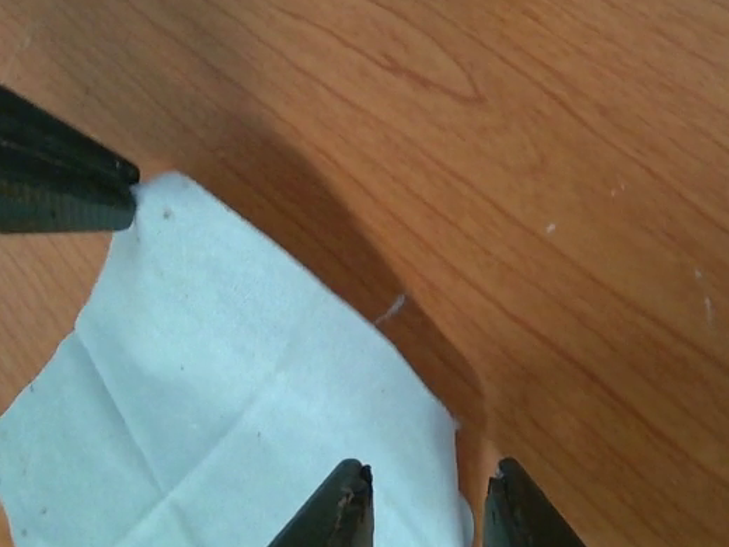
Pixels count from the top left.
the cloth near (213, 382) horizontal offset from tool tip	Left by 2.3 inches.
the cloth near (213, 382) forward offset from fingertips along the approach axis	2.0 inches.
